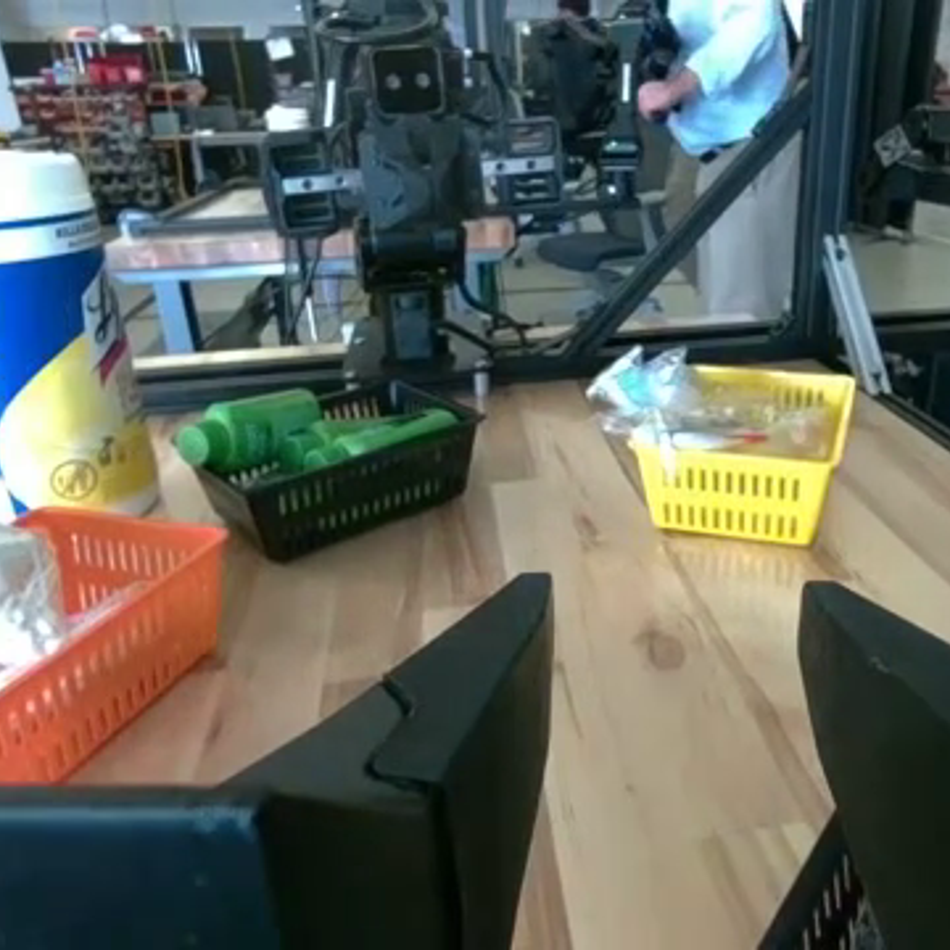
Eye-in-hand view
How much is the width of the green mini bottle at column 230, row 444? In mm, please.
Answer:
39
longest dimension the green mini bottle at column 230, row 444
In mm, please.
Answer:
86
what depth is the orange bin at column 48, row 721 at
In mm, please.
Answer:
309
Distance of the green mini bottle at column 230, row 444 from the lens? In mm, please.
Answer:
469
